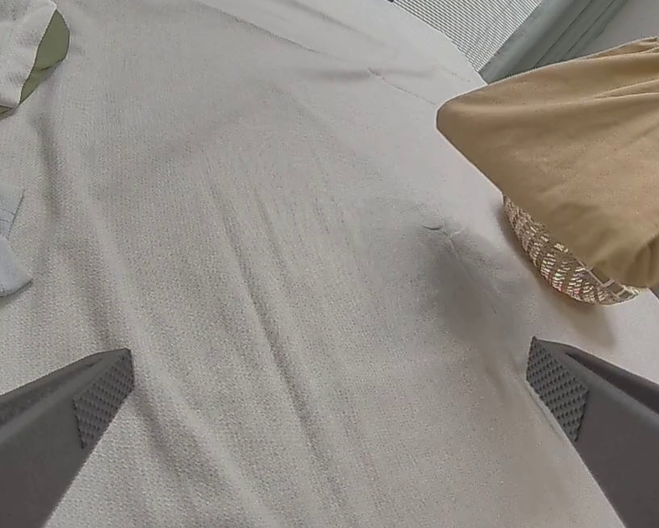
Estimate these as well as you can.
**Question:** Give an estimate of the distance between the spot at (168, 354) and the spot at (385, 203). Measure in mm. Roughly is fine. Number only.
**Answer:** 272

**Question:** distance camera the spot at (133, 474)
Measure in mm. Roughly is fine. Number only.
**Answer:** 179

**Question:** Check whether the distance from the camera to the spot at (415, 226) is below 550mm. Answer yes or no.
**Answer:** yes

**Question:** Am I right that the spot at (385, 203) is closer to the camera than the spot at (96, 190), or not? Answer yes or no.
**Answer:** no

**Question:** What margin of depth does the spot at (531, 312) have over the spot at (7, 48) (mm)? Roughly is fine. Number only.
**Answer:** 258

